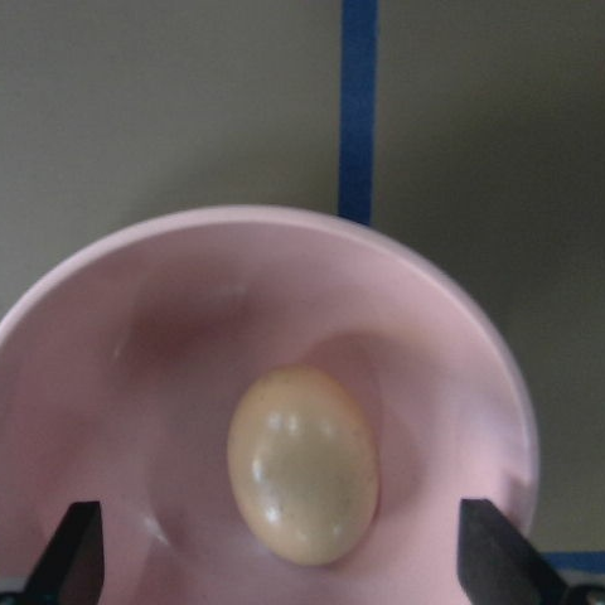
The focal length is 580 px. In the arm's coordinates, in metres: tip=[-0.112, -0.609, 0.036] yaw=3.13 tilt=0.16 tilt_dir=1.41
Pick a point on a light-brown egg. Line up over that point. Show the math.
Light-brown egg: pixel (305, 464)
Going straight down, the gripper lands at: (276, 513)
Error right in the image ~ 0.008 m
Error up in the image ~ 0.014 m
Image right, in the arm's axes = (cos(yaw), sin(yaw)) = (cos(3.13), sin(3.13)) = (-1.000, 0.012)
Image up, in the arm's axes = (-sin(yaw), cos(yaw)) = (-0.012, -1.000)
Move = error right * image right + error up * image up = 0.008 * (-1.000, 0.012) + 0.014 * (-0.012, -1.000) = (-0.008, -0.014) m
Goal = tip + move = (-0.112, -0.609) + (-0.008, -0.014) = (-0.120, -0.623) m
Length of the move = sqrt((-0.008)**2 + (-0.014)**2) = 0.016 m
Lined up before moving (within 0.02 m)? 0.016 < 0.02, so yes
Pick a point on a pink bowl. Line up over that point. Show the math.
Pink bowl: pixel (78, 314)
Going straight down, the gripper lands at: (276, 513)
Error right in the image ~ -0.050 m
Error up in the image ~ 0.058 m
Image right, in the arm's axes = (cos(yaw), sin(yaw)) = (cos(3.13), sin(3.13)) = (-1.000, 0.012)
Image up, in the arm's axes = (-sin(yaw), cos(yaw)) = (-0.012, -1.000)
Move = error right * image right + error up * image up = -0.050 * (-1.000, 0.012) + 0.058 * (-0.012, -1.000) = (0.049, -0.059) m
Goal = tip + move = (-0.112, -0.609) + (0.049, -0.059) = (-0.063, -0.668) m
Length of the move = sqrt(0.049**2 + (-0.059)**2) = 0.077 m
Lined up before moving (within 0.02 m)? 0.077 >= 0.02, so no
